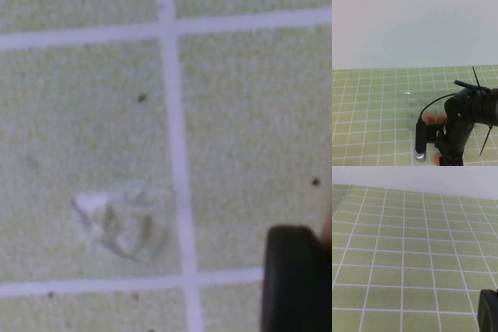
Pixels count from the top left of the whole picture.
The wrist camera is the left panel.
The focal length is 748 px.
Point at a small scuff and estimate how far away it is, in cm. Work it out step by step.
Position in the image: (121, 219)
Opposite edges: (80, 222), (170, 222)
Size in the image = 170 - 80 = 90 px
Real size ~ 1.7 cm
Distance from the camera = focal length * real size / size in the image = 748 * 1.7 / 90 = 14.1 cm
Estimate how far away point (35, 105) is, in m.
0.137
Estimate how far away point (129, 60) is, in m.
0.134
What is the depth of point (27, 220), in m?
0.143
